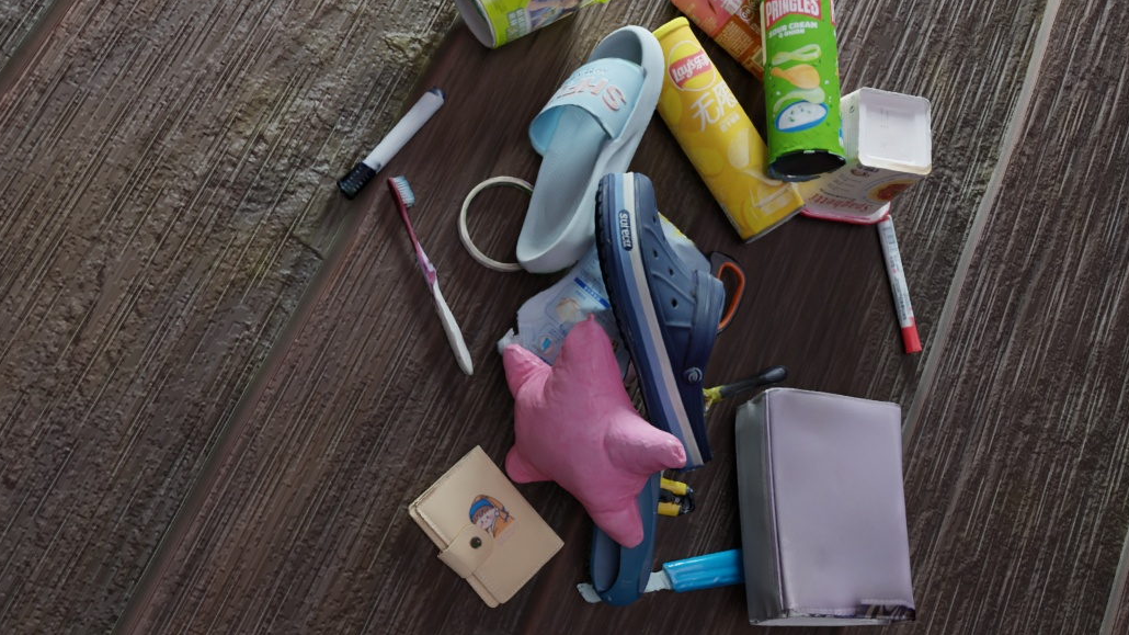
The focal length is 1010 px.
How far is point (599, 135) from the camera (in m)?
0.844
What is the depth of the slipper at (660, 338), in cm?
81.0
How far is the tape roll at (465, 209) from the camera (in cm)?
90.8
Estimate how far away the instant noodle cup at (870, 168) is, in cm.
96.6
